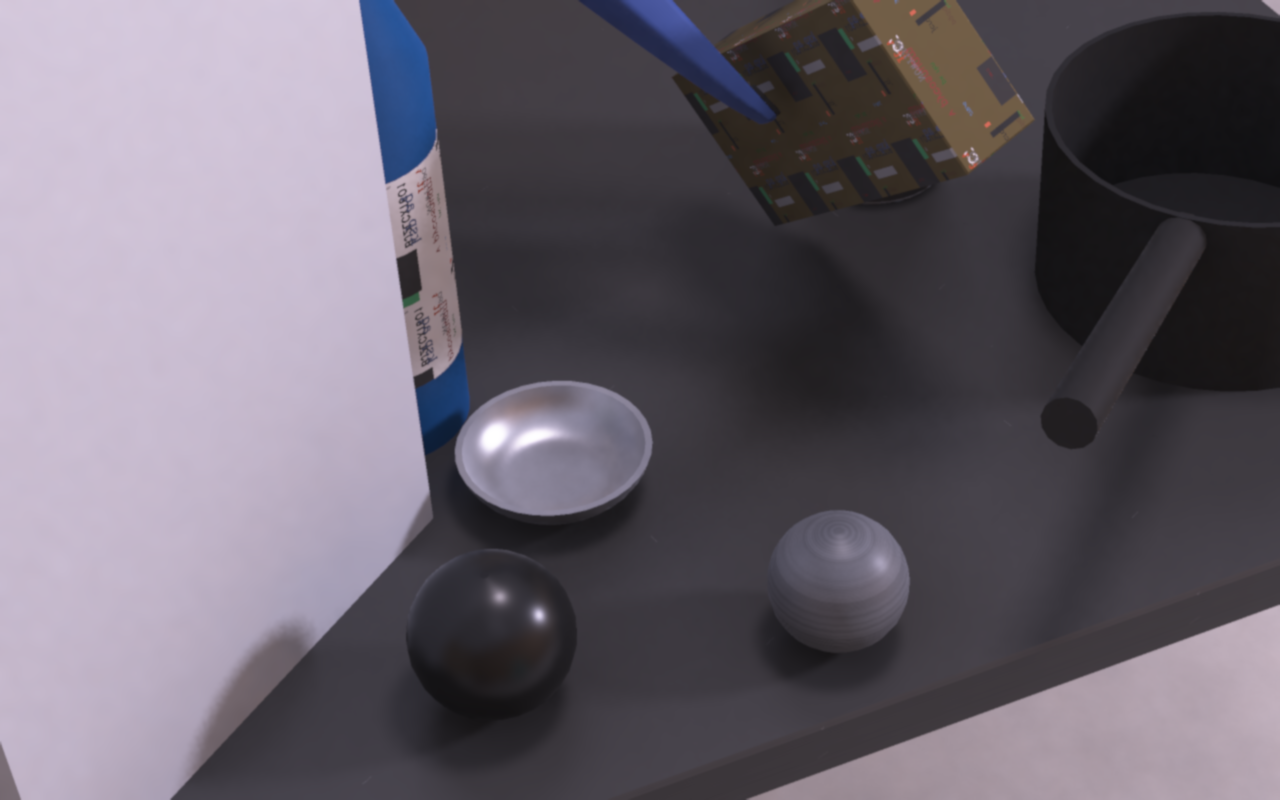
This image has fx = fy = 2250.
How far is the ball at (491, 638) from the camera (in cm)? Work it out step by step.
True size ≈ 6.5 cm
Endpoints: (491, 549), (491, 719)
Size in pixels = 719 - 549 = 170 px
Depth = focal length × true size / size in pixels = 2250 × 6.5 / 170 = 86.0 cm
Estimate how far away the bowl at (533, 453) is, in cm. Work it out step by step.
True size ≈ 8.5 cm
Endpoints: (455, 453), (650, 453)
Size in pixels = 650 - 455 = 195 px
Depth = focal length × true size / size in pixels = 2250 × 8.5 / 195 = 98.1 cm
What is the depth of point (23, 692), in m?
0.764
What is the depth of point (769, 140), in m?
1.009
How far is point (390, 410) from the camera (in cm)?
91.4
